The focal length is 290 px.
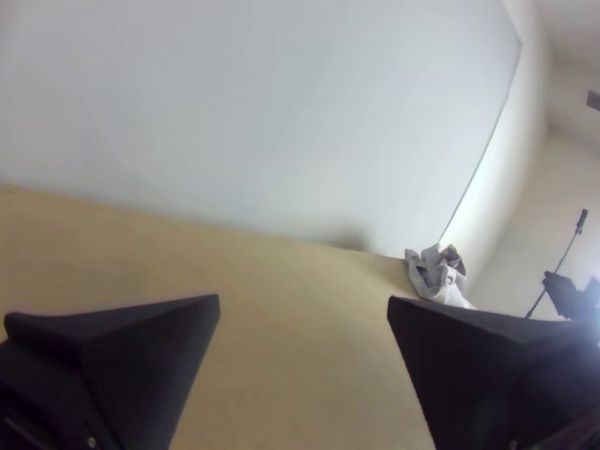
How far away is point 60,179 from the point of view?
44.0 centimetres

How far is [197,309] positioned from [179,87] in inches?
21.37

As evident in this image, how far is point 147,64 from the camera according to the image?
435mm

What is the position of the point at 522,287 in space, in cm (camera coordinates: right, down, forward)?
(135.3, 37.1, 133.9)

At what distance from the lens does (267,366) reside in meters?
0.288

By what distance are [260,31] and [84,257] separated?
531 mm

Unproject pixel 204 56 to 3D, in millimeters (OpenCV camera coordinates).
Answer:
(-190, -337, 480)

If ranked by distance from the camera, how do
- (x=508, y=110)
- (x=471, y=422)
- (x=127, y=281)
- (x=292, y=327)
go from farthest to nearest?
(x=508, y=110), (x=292, y=327), (x=127, y=281), (x=471, y=422)

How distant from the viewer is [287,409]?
242 millimetres

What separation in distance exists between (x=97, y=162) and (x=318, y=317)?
521 millimetres

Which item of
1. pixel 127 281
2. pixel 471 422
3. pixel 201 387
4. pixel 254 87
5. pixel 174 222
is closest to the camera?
pixel 471 422

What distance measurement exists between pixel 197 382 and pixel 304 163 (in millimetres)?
581

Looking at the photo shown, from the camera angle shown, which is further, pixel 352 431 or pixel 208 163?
pixel 208 163

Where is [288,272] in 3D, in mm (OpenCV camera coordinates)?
(-20, 86, 511)

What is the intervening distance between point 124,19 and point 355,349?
0.703 meters

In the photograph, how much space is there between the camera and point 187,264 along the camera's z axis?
15.55 inches

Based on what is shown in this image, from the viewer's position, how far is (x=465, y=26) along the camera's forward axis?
2.307 feet

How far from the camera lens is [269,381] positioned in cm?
26.9

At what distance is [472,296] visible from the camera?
160.0 centimetres

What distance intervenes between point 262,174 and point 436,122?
62.1 centimetres

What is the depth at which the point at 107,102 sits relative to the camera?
431 mm

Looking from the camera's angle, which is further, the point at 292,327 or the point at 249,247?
the point at 249,247

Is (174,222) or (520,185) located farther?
(520,185)
